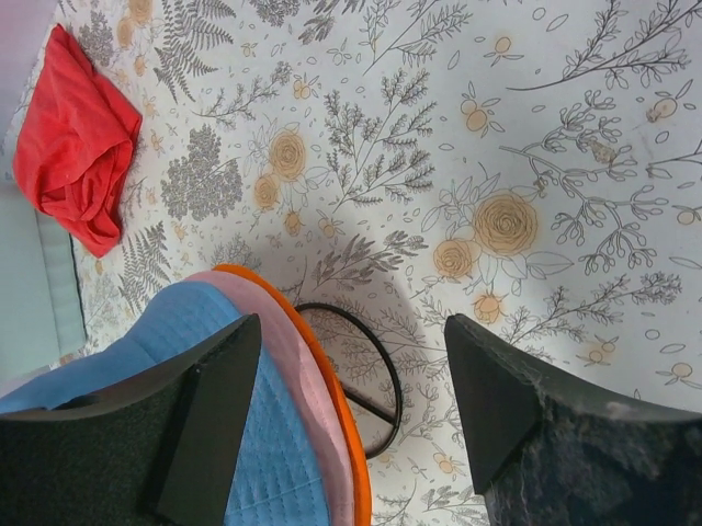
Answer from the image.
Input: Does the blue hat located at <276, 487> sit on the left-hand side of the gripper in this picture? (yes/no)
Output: Yes.
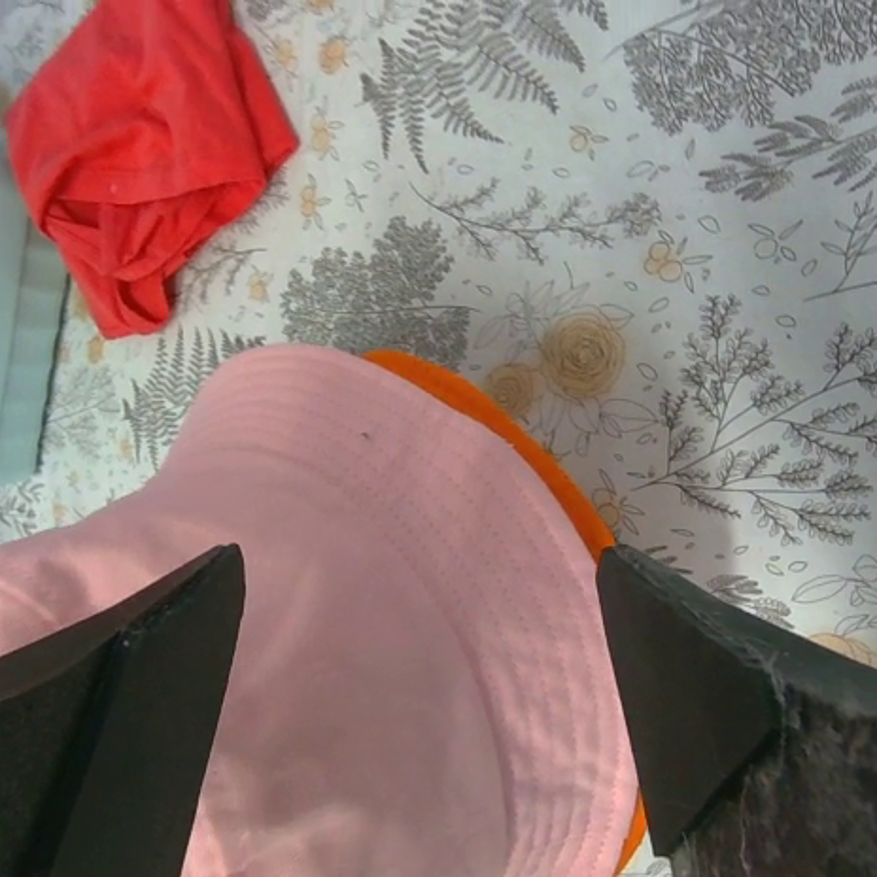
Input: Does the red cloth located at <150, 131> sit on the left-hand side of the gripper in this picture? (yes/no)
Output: Yes.
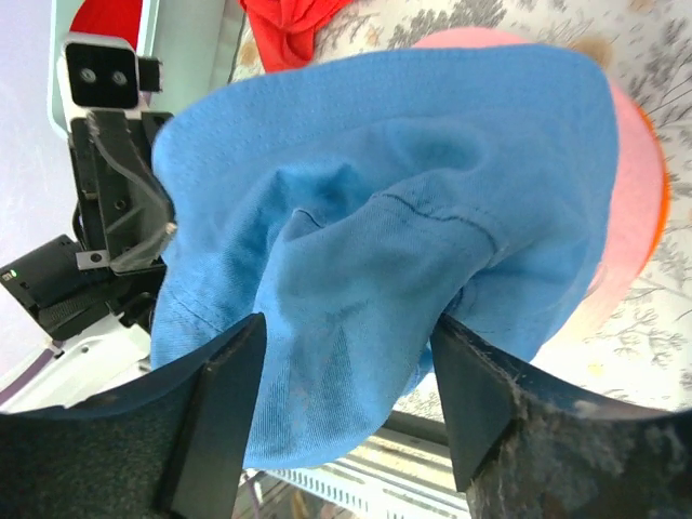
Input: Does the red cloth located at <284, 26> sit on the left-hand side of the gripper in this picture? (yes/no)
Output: Yes.
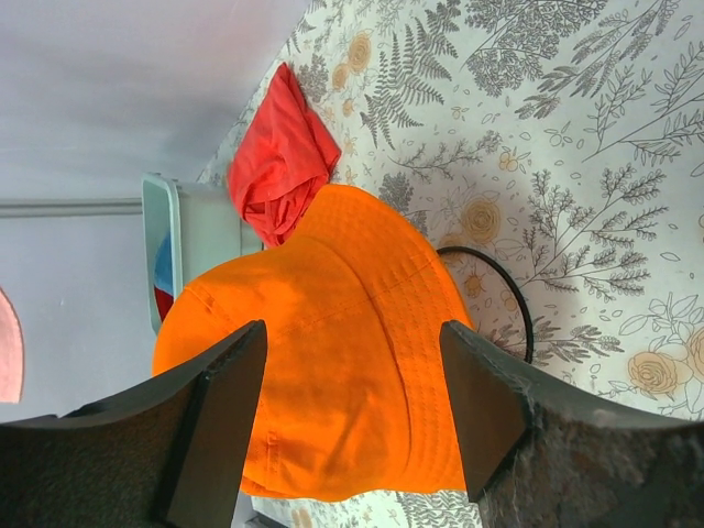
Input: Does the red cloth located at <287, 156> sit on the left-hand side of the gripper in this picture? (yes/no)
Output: Yes.
